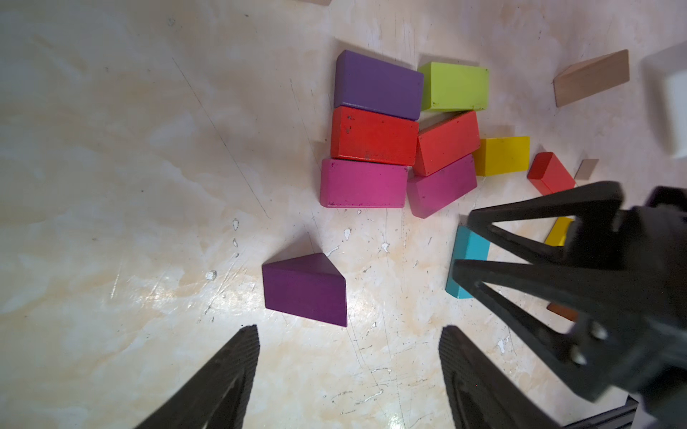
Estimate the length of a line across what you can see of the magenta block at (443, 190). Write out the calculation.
Actual size ≈ 2.7 cm
Endpoints: (436, 171), (449, 203)
Apparent size = √((449 − 436)² + (203 − 171)²) = 35 px
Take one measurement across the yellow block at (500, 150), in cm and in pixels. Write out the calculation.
Actual size ≈ 2.9 cm
Endpoints: (500, 138), (502, 173)
Apparent size = √((502 − 500)² + (173 − 138)²) = 35 px
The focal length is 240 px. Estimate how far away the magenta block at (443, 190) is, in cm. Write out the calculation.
Depth = focal length × actual size ÷ apparent size = 240 × 2.7 ÷ 35 = 18.5 cm
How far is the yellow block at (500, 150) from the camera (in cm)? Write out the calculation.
Depth = focal length × actual size ÷ apparent size = 240 × 2.9 ÷ 35 = 19.9 cm
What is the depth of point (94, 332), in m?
0.12
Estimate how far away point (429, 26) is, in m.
0.18
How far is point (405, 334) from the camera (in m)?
0.21
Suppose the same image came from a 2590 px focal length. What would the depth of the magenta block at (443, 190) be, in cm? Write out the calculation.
Depth = focal length × actual size ÷ apparent size = 2590 × 2.7 ÷ 35 = 199.8 cm
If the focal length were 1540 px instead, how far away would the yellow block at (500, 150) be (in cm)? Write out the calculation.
Depth = focal length × actual size ÷ apparent size = 1540 × 2.9 ÷ 35 = 127.6 cm
